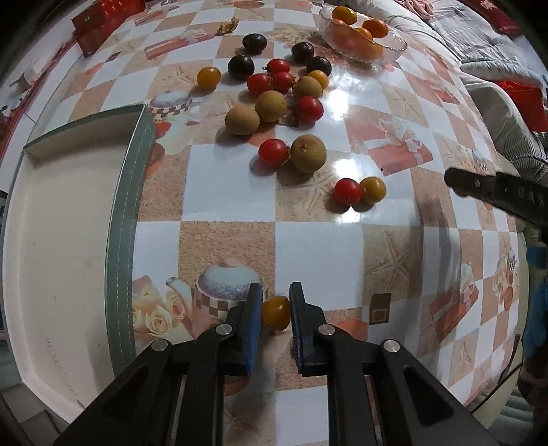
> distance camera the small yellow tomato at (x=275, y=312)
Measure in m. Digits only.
0.109
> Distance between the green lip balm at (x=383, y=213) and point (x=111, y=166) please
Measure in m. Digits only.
not in frame
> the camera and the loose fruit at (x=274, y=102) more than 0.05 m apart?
yes
